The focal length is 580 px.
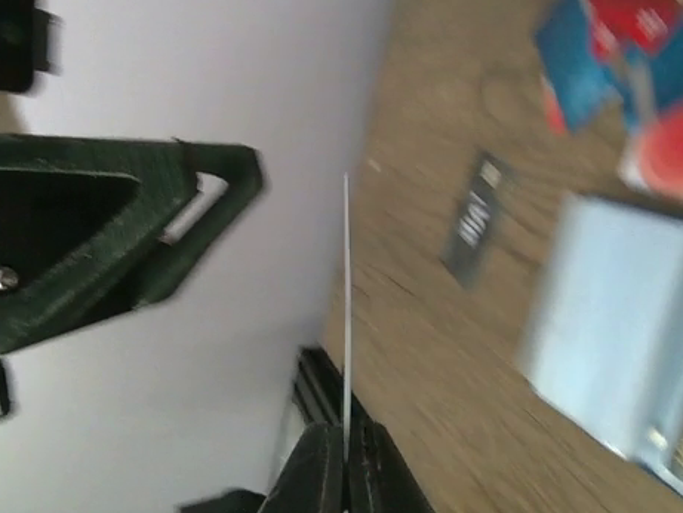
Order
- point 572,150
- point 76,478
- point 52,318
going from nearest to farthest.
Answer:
1. point 52,318
2. point 572,150
3. point 76,478

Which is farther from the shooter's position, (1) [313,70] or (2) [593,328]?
(1) [313,70]

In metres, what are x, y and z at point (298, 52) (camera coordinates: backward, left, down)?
(-0.620, 0.046, -0.220)

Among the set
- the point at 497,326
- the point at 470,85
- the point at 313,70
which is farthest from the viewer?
the point at 313,70

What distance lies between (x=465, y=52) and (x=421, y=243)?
0.474ft

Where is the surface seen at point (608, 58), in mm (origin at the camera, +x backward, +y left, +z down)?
(-282, -131, -97)

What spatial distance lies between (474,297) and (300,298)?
0.357m

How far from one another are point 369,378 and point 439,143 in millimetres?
211

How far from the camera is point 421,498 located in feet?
0.222

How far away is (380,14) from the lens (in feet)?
2.078

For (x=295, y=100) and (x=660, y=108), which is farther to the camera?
(x=295, y=100)

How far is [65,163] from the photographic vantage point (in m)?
0.161

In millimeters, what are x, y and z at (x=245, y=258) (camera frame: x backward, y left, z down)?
(-666, 111, 2)

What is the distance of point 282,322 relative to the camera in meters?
0.703

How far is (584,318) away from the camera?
0.840 ft

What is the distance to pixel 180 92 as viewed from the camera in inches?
23.51

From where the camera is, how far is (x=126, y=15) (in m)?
0.564

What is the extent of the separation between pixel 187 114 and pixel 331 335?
10.99 inches

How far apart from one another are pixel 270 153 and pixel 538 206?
1.254ft

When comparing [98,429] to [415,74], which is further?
[98,429]

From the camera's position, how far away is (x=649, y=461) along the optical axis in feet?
0.747

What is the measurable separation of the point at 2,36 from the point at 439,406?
1.070 feet

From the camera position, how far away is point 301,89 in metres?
0.632
